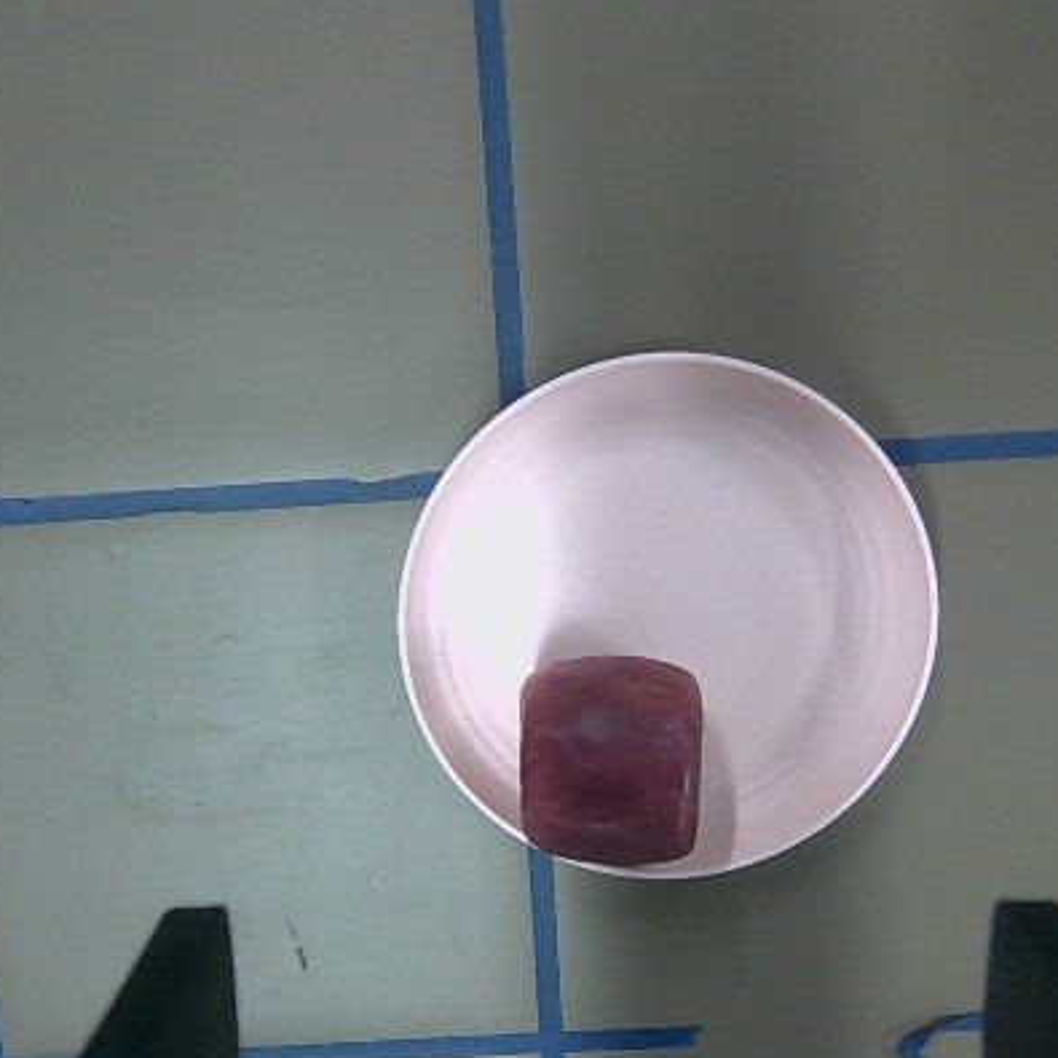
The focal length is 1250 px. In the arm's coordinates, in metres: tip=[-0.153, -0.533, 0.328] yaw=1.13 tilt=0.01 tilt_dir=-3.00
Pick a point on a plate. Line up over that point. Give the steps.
Plate: pixel (689, 512)
Going straight down, the gripper lands at: (571, 564)
Gap right in the image: about 0.044 m
Gap up in the image: about 0.019 m
Image right, in the arm's axes = (cos(yaw), sin(yaw)) = (cos(1.13), sin(1.13)) = (0.427, 0.904)
Image up, in the arm's axes = (-sin(yaw), cos(yaw)) = (-0.904, 0.427)
Move = gap right * image right + gap up * image up = 0.044 * (0.427, 0.904) + 0.019 * (-0.904, 0.427) = (0.002, 0.048) m
Goal = tip + move = (-0.153, -0.533) + (0.002, 0.048) = (-0.151, -0.485) m
Length of the move = sqrt(0.002^2 + 0.048^2) = 0.048 m
Lined up already (within 0.02 m)? 0.048 >= 0.02, so no
